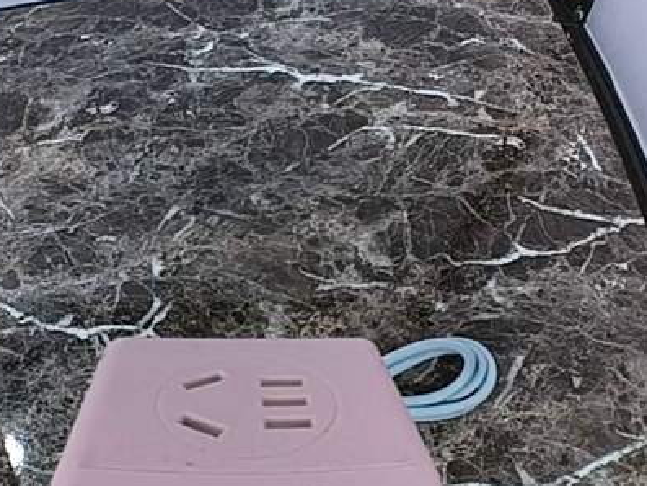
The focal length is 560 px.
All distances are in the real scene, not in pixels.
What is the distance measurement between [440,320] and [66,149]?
0.325 m

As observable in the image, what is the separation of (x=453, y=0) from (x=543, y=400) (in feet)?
1.319

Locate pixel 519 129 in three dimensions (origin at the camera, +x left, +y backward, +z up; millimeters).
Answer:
(-170, -458, 96)

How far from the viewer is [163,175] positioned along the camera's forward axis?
41.7 centimetres

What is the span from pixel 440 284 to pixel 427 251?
26 millimetres

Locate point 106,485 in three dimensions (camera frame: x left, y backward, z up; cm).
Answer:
(2.9, -6.8, -3.4)

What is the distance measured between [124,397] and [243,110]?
0.389 meters

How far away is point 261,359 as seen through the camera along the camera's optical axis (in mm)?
105

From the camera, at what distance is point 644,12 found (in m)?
0.485

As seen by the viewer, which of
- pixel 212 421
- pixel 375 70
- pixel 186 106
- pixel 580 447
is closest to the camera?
pixel 212 421

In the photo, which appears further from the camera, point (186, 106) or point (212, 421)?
point (186, 106)

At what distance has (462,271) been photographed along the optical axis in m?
0.391

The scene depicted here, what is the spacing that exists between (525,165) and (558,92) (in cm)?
10.5

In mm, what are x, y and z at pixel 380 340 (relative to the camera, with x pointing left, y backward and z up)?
(-38, -363, -63)

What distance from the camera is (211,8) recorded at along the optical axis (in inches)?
20.23

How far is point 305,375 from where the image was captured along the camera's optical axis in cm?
10.0

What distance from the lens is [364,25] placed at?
20.09 inches

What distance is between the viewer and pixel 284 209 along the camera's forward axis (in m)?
0.407

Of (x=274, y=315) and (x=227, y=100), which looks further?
(x=227, y=100)

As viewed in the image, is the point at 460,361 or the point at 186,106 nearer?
the point at 460,361

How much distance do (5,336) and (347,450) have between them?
13.81 inches

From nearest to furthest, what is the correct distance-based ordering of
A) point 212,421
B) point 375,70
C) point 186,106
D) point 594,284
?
point 212,421, point 594,284, point 186,106, point 375,70

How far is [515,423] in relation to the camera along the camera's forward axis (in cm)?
34.0
